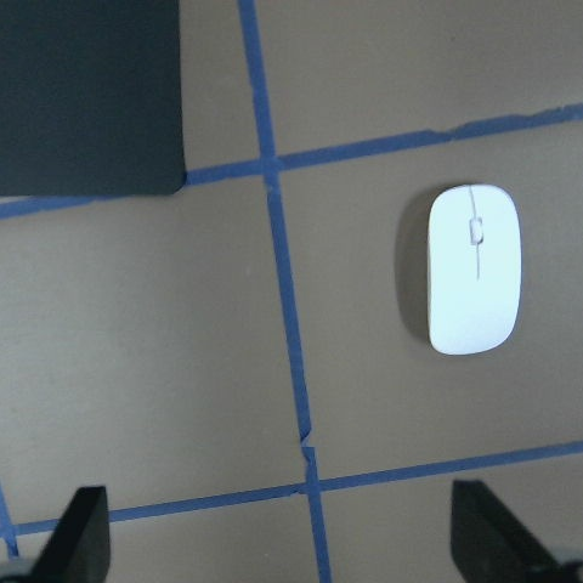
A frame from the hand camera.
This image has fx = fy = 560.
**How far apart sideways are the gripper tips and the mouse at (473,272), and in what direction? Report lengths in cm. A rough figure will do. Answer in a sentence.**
The left/right gap between the gripper fingers and the mouse at (473,272) measures 14 centimetres right.

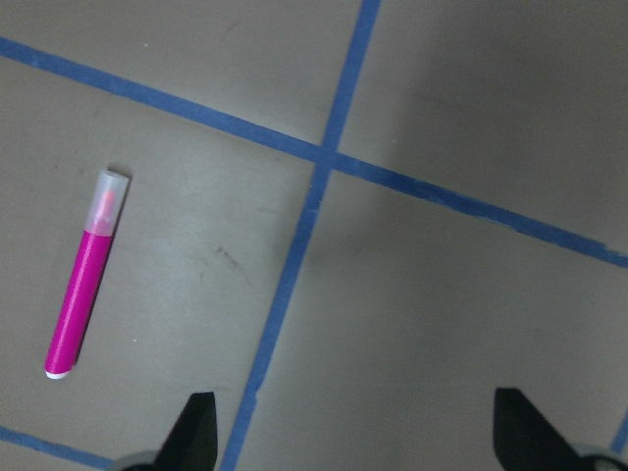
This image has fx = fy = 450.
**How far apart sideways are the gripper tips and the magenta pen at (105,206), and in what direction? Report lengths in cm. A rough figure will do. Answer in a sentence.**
The left/right gap between the gripper fingers and the magenta pen at (105,206) measures 14 centimetres left.

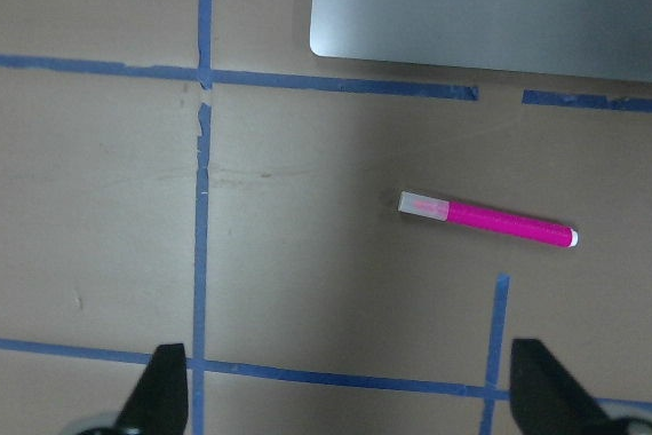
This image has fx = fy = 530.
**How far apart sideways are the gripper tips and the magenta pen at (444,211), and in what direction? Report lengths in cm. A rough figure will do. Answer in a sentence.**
The left/right gap between the gripper fingers and the magenta pen at (444,211) measures 9 centimetres right.

